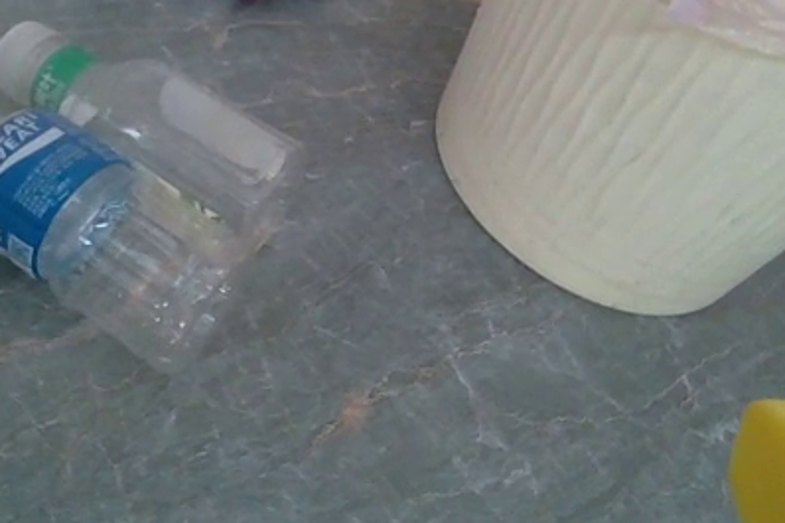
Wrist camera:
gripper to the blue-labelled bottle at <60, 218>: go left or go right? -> Hmm, left.
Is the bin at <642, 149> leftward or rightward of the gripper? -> Right.
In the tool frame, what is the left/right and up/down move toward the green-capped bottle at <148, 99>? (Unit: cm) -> The alignment correction needed for the green-capped bottle at <148, 99> in the tool frame is 9.5 centimeters to the left and 6.9 centimeters down.
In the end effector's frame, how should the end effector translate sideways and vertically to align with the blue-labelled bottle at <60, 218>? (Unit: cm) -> Shift 11.4 centimeters to the left and 8.7 centimeters down.
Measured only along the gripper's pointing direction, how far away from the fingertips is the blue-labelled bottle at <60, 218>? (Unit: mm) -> I'd say 195 millimeters.
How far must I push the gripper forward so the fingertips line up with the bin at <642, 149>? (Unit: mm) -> 260 millimeters from the fingertips.
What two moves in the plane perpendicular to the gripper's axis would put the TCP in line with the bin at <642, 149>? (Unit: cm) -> To center the bin at <642, 149> on the tool axis, the gripper moves 13.9 centimeters to the right and 8.6 centimeters down.
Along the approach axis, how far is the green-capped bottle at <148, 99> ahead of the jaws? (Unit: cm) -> 27.6 centimeters along the approach axis.
